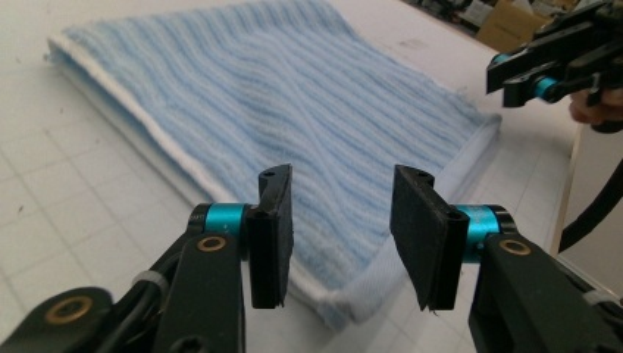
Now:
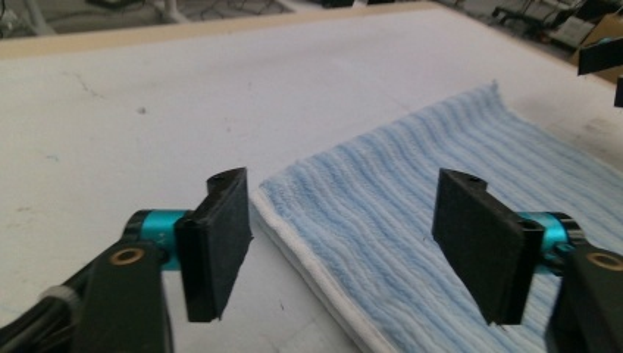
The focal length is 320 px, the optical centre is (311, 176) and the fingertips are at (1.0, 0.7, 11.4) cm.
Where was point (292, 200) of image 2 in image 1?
[115, 57]
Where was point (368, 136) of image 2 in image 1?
[184, 14]
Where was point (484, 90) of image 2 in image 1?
[313, 3]
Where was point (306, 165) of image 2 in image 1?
[121, 25]
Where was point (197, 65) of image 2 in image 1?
out of view
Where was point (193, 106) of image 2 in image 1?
out of view
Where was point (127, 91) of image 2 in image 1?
out of view
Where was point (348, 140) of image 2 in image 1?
[162, 13]
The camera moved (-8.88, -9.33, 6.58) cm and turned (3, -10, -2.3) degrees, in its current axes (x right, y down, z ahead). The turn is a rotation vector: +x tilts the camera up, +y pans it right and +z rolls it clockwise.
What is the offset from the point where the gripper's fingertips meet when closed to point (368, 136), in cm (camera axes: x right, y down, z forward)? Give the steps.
Same point in image 1: (184, 14)
Lens distortion: small
With the camera's turn undone = (184, 14) rotated by (-3, 10, 2.3) degrees = (253, 38)
Parallax in x = 253 - 368 = -115 px
Pixels from centre = 253 - 311 = -58 px
Depth = (focal length * move right - pixels from centre * move ahead) / parallax = (320 * (-8.88) - (-58) * 6.58) / (-115) = (-2841.6 - (-381.64)) / (-115) = -2459.96 / (-115) = 21.4 cm
Right of the camera = (x - centre x) * depth / focal length = (368 - 311) * 21.4 / 320 = 3.8 cm
Down from the camera = (y - centre y) * depth / focal length = (136 - 176) * 21.4 / 320 = -2.7 cm
From the fingertips = (right, down, depth) - fingertips = (3.8, -2.7, 21.4) - (1.0, 0.7, 11.4) = (2.8, -3.4, 10.0) cm
Between the fingers? no
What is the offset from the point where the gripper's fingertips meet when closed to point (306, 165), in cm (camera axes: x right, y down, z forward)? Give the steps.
Same point in image 1: (121, 25)
Lens distortion: small
With the camera's turn undone = (121, 25) rotated by (-3, 10, 2.3) degrees = (198, 50)
Parallax in y = 50 - 165 = -115 px
Pixels from centre = 50 - 176 = -126 px
Depth = (focal length * move down - pixels from centre * move ahead) / parallax = (320 * (-9.33) - (-126) * 6.58) / (-115) = (-2985.6 - (-829.08)) / (-115) = -2156.52 / (-115) = 18.8 cm
Right of the camera = (x - centre x) * depth / focal length = (306 - 311) * 18.8 / 320 = -0.3 cm
Down from the camera = (y - centre y) * depth / focal length = (165 - 176) * 18.8 / 320 = -0.6 cm
From the fingertips = (right, down, depth) - fingertips = (-0.3, -0.6, 18.8) - (1.0, 0.7, 11.4) = (-1.3, -1.3, 7.4) cm
Between the fingers? no
